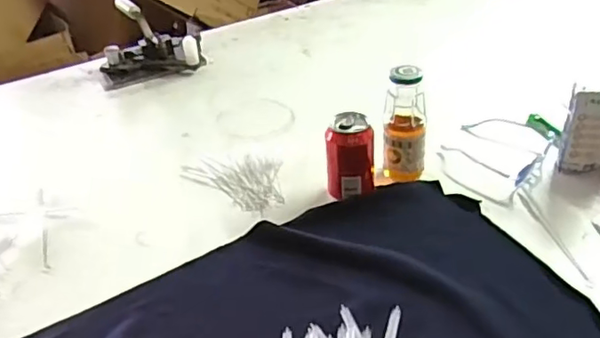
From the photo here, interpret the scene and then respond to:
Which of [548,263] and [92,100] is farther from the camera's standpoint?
[92,100]

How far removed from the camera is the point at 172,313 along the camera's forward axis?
65.8 centimetres

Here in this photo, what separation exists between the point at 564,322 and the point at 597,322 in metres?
0.033

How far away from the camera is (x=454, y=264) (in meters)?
0.685

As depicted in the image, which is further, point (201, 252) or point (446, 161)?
point (446, 161)

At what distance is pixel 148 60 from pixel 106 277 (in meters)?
0.577

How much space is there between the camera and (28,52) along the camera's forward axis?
5.518 feet

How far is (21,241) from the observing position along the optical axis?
76.7cm

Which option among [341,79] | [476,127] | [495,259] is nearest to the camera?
[495,259]

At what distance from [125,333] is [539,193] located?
558 millimetres

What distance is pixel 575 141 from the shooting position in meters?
0.790

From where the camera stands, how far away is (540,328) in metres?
0.601

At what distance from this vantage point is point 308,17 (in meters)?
1.360

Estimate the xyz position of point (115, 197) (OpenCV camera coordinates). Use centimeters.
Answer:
(-26.2, 4.1, 82.6)

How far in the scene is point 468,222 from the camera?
74.5cm

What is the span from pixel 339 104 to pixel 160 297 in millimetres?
455

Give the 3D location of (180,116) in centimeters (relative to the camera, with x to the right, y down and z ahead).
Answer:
(-21.2, -9.3, 103.2)

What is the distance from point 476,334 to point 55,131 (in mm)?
789

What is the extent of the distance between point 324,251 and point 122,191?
32.1cm

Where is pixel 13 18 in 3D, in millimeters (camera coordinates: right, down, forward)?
(-890, -468, 1814)

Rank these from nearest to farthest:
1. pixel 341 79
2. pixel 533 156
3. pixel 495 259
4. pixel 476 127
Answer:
pixel 495 259 → pixel 533 156 → pixel 476 127 → pixel 341 79

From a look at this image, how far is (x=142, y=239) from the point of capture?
2.473 feet

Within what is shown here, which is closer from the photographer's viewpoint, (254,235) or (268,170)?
(254,235)
